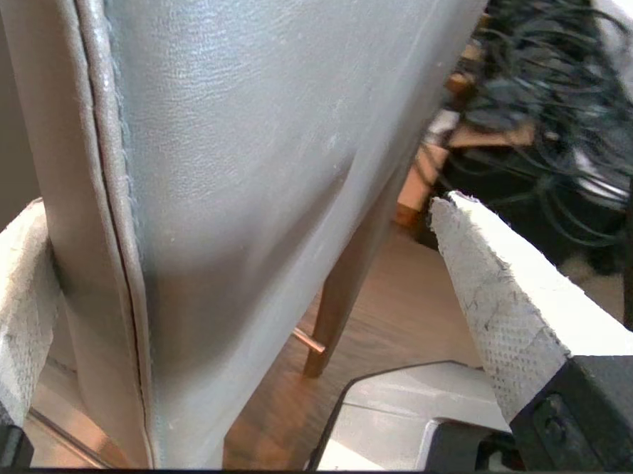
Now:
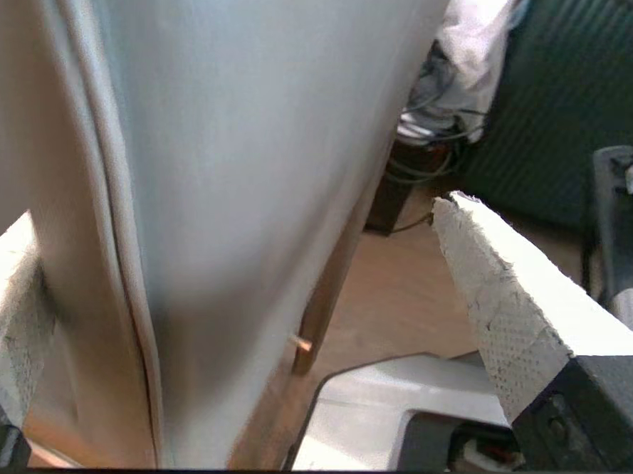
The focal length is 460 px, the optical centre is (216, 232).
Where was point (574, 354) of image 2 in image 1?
on the gripper
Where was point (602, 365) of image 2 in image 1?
on the gripper
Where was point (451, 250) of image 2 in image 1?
on the gripper
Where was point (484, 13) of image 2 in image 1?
out of view
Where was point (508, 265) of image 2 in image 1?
on the gripper
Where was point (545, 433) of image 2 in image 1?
on the gripper
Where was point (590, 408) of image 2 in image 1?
on the gripper
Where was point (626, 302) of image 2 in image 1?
out of view
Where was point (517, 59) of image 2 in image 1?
out of view
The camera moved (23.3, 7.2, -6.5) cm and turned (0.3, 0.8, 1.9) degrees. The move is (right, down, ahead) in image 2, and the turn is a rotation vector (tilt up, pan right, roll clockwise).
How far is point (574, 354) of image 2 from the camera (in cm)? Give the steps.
Match in image 1: it moves with the camera, so can't triangulate
Depth by eye ~ 7.7 cm
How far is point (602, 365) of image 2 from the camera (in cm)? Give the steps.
Match in image 1: it moves with the camera, so can't triangulate
Depth by eye ~ 7.5 cm
